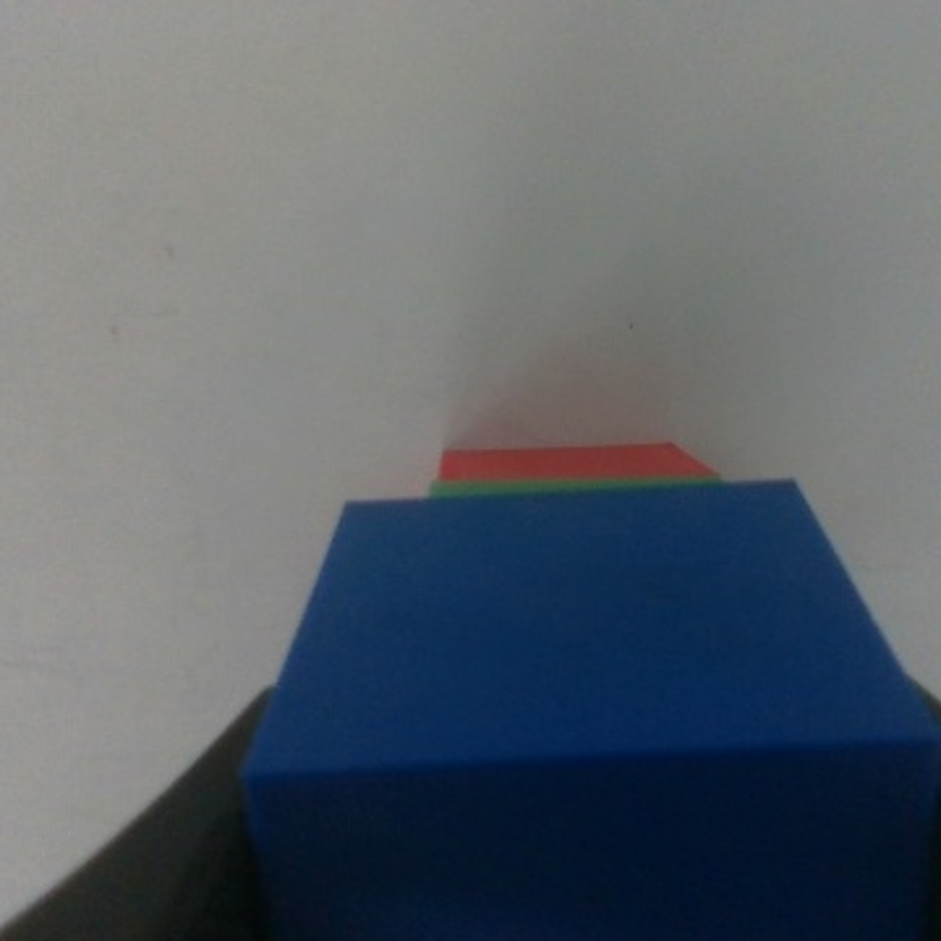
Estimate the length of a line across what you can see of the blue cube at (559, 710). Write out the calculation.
Physical size ≈ 5.7 cm
Edge pixels: (267, 710), (926, 710)
Size in the image = 926 − 267 = 659 px
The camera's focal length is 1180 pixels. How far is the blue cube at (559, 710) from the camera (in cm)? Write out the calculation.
Depth = focal length × physical size / size in the image = 1180 × 5.7 / 659 = 10.2 cm
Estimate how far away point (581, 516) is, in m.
0.138
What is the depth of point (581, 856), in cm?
9.4
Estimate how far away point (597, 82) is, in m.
0.241
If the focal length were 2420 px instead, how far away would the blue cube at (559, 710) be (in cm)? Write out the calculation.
Depth = focal length × physical size / size in the image = 2420 × 5.7 / 659 = 20.9 cm
